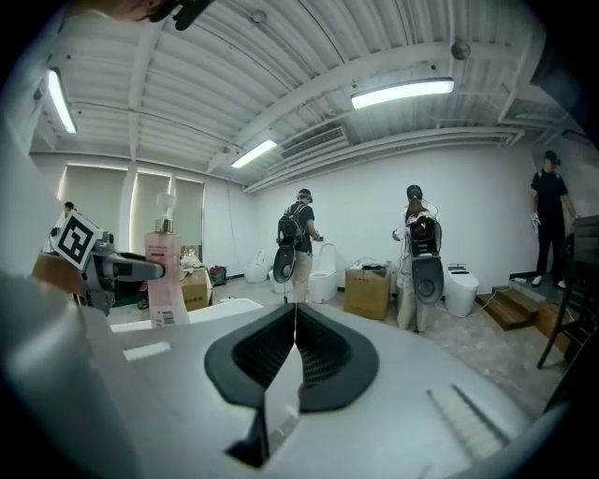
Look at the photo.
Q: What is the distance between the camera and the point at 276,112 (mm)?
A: 1410 mm
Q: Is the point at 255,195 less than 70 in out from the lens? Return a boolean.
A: false
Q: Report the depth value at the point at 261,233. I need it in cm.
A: 383.5 cm
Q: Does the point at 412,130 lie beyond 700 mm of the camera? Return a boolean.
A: true
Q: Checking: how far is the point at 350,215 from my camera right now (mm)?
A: 2446 mm
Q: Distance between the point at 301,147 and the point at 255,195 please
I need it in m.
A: 2.285 m
